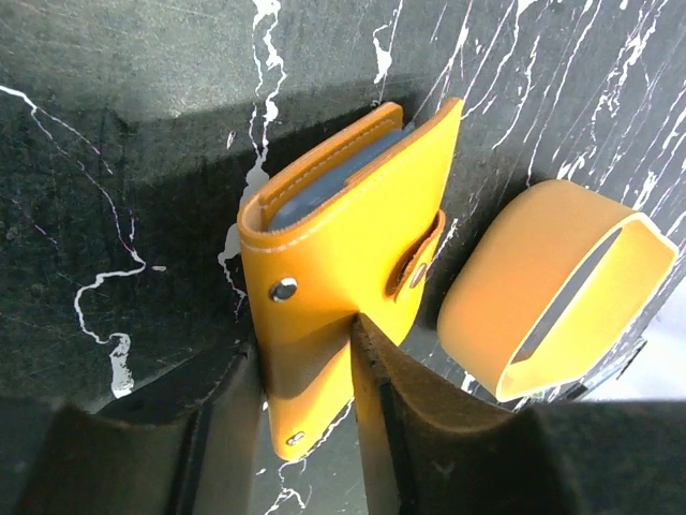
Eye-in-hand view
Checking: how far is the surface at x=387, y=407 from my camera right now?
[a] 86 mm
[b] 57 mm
a
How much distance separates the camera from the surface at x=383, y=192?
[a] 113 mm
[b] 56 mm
a
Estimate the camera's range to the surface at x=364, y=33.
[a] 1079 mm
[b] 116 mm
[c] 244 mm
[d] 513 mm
b
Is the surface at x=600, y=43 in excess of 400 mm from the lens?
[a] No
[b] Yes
a
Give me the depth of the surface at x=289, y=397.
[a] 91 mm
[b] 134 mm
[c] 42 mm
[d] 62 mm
b
